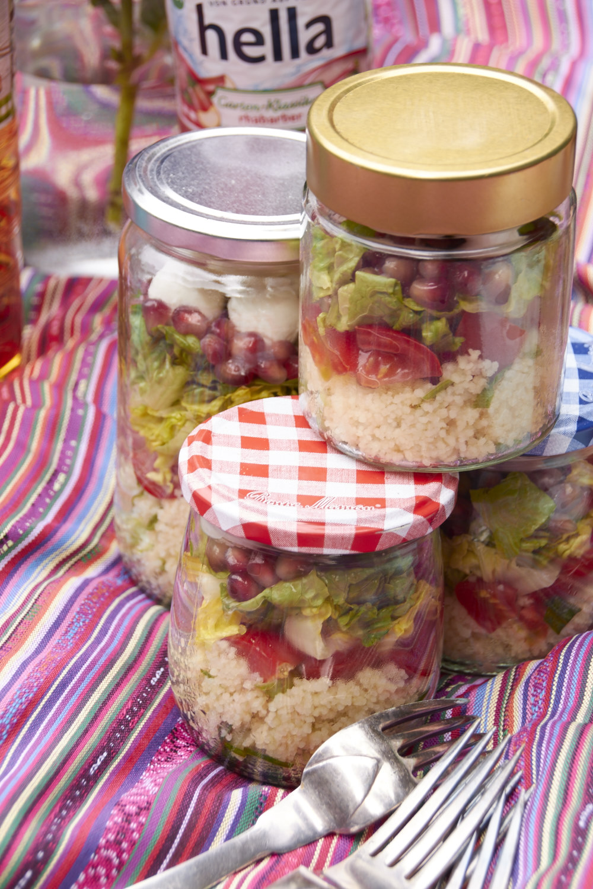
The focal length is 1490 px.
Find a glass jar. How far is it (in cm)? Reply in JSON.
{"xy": [200, 313], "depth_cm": 51.2}
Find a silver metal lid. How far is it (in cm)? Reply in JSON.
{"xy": [222, 193], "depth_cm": 52.7}
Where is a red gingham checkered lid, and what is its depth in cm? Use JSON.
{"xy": [301, 486], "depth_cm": 47.6}
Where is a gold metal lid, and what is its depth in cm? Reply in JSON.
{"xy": [440, 149], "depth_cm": 44.8}
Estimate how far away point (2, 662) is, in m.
0.53
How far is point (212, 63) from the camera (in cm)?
67.6
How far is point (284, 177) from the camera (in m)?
0.54
